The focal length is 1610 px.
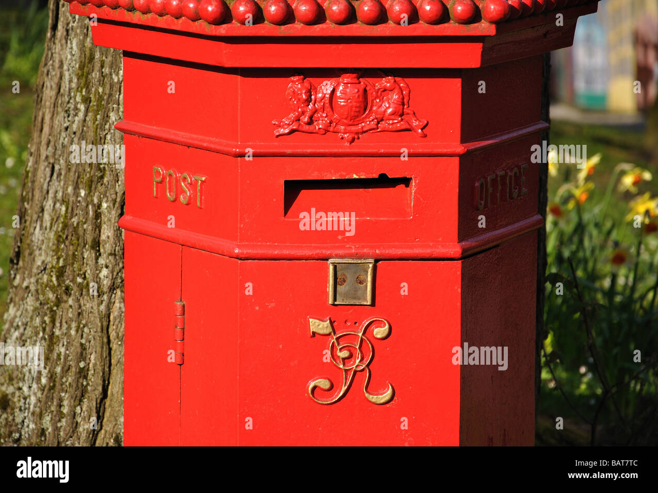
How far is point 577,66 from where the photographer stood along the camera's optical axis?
28786 mm

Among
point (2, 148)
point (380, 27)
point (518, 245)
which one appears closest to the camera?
point (380, 27)

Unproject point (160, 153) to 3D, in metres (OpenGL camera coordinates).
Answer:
(-0.42, 0.23, -4.03)

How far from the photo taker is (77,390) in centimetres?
513

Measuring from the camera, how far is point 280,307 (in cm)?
381

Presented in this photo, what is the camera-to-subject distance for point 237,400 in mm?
3929

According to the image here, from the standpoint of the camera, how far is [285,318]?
3.83m

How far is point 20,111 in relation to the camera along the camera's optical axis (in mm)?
11904

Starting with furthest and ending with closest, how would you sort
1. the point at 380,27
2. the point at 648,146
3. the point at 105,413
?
the point at 648,146 > the point at 105,413 > the point at 380,27

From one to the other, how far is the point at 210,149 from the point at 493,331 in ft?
3.13

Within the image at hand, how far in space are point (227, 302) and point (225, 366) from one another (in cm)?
19

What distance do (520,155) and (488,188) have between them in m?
0.27

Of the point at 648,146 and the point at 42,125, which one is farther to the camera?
the point at 648,146

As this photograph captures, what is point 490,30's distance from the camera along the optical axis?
11.3ft

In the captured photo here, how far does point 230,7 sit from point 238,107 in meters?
0.27

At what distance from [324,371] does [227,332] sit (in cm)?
25

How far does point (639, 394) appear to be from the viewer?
6533mm

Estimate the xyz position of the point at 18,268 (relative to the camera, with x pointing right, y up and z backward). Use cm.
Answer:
(-106, -7, -548)

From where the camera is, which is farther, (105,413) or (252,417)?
(105,413)

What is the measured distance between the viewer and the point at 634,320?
22.8 ft

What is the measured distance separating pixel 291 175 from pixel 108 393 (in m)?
1.67

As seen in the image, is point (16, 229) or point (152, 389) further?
point (16, 229)

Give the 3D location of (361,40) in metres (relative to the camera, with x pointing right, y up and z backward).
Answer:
(0.07, 0.45, -3.51)
